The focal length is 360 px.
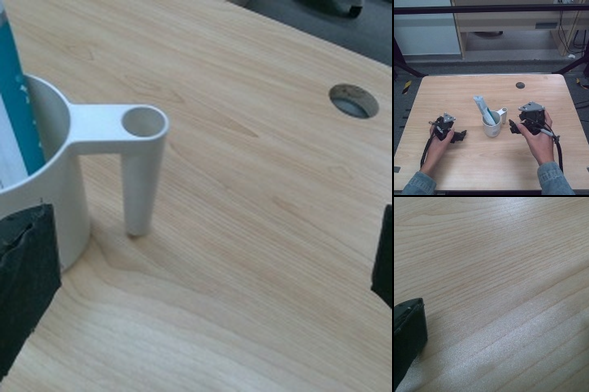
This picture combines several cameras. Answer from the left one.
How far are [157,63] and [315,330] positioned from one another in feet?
0.876

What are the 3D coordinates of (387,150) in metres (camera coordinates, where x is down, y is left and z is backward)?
(-0.039, -0.168, -0.315)

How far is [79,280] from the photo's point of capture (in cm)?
21.1

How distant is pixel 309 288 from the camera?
0.230 m

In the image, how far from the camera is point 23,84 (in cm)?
16.0

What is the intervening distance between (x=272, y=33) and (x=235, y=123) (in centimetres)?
15.8

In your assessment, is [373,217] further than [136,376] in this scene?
Yes

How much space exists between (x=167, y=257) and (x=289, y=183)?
114 mm

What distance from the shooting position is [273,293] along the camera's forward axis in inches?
8.85

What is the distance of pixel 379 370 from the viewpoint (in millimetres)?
208

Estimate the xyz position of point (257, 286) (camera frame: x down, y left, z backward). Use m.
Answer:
(0.057, -0.039, -0.225)

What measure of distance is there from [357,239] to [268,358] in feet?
0.362

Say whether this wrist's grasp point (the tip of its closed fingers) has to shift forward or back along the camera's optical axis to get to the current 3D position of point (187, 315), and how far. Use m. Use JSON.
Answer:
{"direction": "forward", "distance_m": 0.096}

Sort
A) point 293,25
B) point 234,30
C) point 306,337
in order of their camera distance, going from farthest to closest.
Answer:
point 293,25
point 234,30
point 306,337

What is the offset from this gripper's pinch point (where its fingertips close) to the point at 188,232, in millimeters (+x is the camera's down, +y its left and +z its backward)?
(18, 11, -127)

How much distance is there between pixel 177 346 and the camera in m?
0.198

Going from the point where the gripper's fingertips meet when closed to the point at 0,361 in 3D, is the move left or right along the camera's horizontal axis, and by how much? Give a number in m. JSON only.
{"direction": "left", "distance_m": 0.041}

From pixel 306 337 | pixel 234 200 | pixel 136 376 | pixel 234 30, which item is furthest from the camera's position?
pixel 234 30

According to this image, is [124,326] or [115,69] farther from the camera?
[115,69]

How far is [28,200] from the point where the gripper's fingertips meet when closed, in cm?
7.6

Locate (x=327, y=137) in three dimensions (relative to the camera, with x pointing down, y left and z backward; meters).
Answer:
(-0.051, -0.114, -0.312)

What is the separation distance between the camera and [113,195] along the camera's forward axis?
0.248 metres

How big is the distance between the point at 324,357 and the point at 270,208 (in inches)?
4.02

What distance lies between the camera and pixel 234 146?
29.1cm

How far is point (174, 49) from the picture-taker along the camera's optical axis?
355 mm

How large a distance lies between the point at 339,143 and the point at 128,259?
207 millimetres

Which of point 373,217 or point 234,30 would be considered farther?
point 234,30
